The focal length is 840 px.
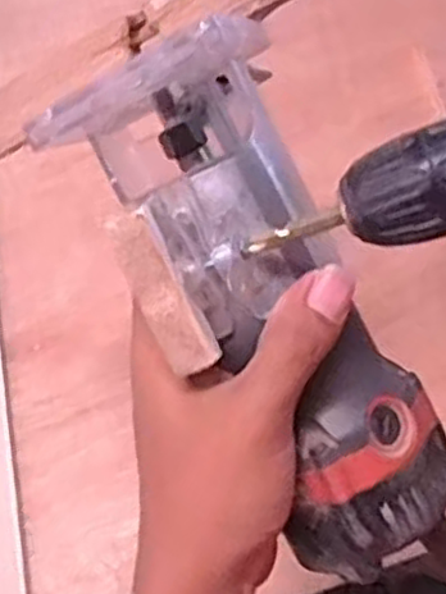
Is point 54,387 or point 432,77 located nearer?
point 54,387

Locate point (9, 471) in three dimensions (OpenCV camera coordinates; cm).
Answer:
(-14.3, 11.6, 56.6)

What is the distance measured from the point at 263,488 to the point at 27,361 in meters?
0.322

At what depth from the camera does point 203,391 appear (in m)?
0.319

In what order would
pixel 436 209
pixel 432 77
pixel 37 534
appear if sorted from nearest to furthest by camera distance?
1. pixel 436 209
2. pixel 37 534
3. pixel 432 77

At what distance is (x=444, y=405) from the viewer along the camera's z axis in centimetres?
58.6

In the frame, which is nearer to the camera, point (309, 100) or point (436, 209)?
point (436, 209)

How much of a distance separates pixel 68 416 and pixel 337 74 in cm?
33.9

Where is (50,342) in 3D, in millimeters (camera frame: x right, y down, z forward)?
(-123, 32, 597)

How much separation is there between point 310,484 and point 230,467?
0.039 m

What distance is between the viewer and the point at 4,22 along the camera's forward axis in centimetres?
69.5

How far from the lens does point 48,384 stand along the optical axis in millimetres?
587

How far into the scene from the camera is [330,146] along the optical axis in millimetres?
650

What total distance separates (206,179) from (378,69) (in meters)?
0.409

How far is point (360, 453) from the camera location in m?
0.325

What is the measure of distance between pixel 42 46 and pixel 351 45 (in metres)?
0.257

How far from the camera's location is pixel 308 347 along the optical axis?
305mm

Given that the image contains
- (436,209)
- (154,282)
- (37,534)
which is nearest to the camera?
(436,209)

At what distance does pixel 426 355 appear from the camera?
59.0 cm

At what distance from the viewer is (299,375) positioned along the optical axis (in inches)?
12.03

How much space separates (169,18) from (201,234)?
0.336 feet

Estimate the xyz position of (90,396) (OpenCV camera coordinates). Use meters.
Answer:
(-0.092, 0.068, 0.585)
